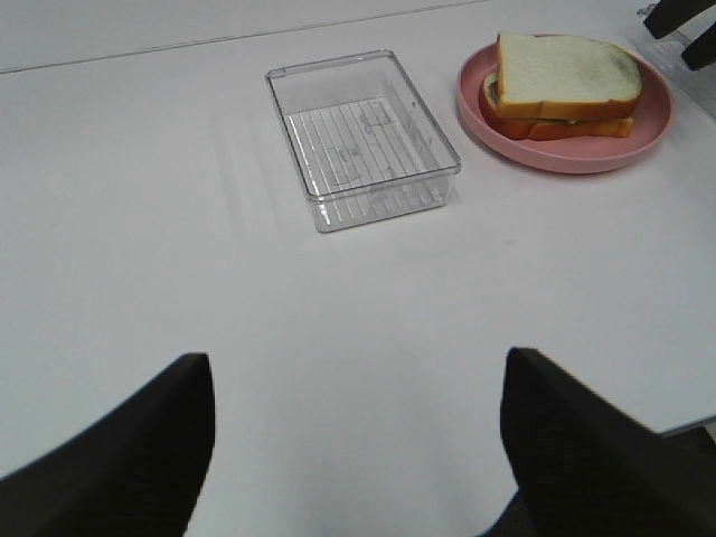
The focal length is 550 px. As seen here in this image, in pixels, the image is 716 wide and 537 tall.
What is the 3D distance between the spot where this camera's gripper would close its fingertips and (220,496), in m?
0.259

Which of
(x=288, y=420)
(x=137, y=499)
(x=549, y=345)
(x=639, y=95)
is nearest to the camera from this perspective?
(x=137, y=499)

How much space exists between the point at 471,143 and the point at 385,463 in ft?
1.067

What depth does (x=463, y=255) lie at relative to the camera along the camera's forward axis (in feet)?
1.496

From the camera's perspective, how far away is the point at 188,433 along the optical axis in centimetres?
10.3

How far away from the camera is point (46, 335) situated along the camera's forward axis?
0.410 m

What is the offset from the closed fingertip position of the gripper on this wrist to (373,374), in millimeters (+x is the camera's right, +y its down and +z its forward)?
(12, 59, 266)

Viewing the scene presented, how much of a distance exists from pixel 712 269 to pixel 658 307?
0.067 m

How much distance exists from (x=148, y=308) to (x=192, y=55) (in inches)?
14.07

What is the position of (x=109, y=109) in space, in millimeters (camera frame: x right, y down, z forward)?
(-260, -143, 587)

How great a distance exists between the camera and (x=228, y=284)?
1.439 ft

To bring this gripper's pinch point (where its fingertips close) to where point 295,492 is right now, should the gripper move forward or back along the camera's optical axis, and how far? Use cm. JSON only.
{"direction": "forward", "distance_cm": 21.6}

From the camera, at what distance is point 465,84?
0.587 m

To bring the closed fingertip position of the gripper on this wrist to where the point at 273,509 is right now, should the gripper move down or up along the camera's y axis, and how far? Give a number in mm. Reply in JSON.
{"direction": "down", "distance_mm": 126}

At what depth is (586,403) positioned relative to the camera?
0.093 meters

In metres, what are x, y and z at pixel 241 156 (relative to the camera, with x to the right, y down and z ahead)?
(-0.112, -0.086, 0.539)

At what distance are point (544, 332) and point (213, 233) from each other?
0.279 metres

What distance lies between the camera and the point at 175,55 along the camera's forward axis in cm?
65.5

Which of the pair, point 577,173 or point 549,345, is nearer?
point 549,345

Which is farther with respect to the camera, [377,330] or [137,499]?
[377,330]

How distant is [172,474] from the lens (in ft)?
0.317

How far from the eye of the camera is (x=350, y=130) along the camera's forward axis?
22.18 inches

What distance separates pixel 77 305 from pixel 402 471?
0.891 ft

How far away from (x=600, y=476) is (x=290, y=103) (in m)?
0.540

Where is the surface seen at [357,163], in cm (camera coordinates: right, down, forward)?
(0.1, -7.7, 53.0)

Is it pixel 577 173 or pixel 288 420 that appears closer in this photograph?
pixel 288 420

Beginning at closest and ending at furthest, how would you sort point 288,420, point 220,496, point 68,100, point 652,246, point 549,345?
point 220,496
point 288,420
point 549,345
point 652,246
point 68,100
